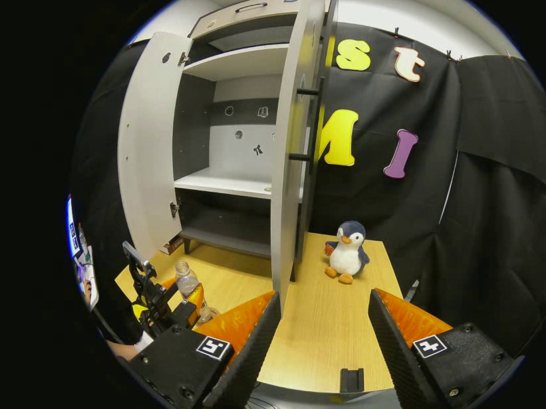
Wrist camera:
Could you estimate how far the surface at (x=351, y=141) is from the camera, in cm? 91.0 centimetres.
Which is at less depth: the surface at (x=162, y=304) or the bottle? The surface at (x=162, y=304).
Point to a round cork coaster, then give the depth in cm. No round cork coaster in view, so I can't say.
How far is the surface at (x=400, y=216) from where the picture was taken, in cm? 98.3 centimetres.
